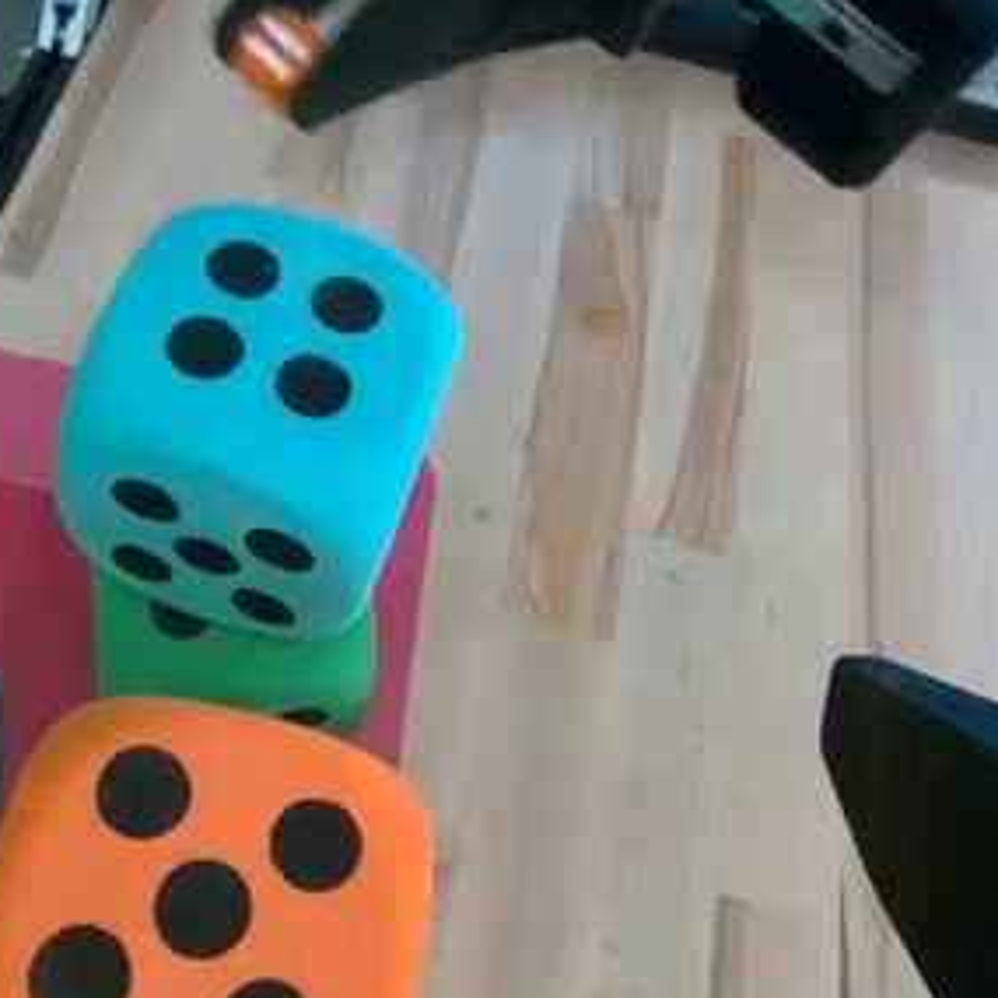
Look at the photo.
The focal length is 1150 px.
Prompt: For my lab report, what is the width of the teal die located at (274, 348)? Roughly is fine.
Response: 8 cm

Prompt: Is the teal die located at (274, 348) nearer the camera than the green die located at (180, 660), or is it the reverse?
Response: the teal die

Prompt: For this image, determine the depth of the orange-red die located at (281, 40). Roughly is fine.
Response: 20 cm

